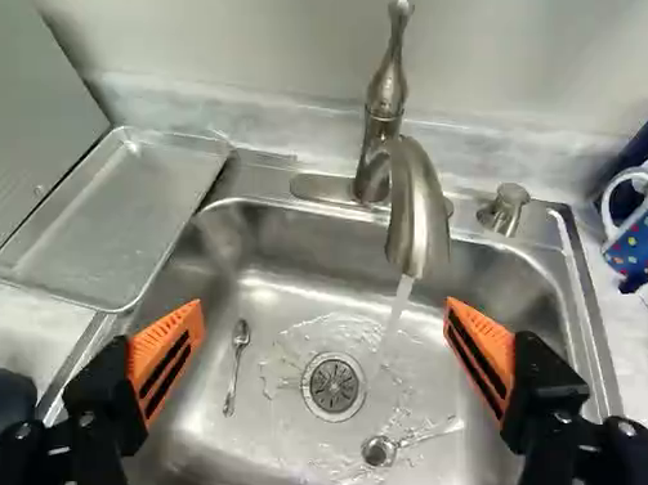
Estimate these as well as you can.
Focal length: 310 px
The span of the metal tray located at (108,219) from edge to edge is 31.6 centimetres.
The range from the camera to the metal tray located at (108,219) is 47.0 centimetres.
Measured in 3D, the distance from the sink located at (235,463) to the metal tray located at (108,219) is 42.7 centimetres.
